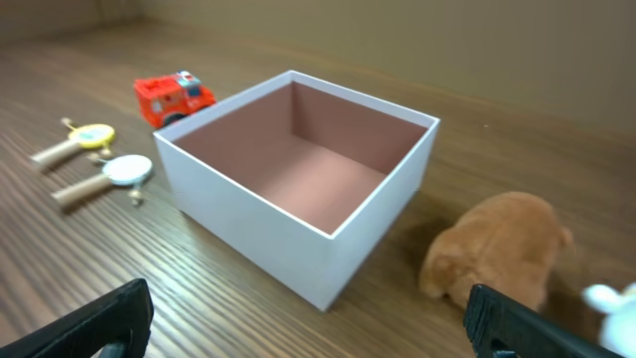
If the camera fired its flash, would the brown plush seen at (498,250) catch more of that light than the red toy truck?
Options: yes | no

yes

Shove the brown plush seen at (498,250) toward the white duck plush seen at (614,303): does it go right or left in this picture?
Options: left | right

right

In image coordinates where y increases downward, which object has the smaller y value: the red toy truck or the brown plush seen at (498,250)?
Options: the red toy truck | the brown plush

the red toy truck

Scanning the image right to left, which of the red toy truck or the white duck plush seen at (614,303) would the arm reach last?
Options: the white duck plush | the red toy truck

the red toy truck

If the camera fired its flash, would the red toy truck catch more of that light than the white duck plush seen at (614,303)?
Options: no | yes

no

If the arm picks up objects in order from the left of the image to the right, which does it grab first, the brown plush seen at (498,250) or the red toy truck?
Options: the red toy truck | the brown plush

the red toy truck

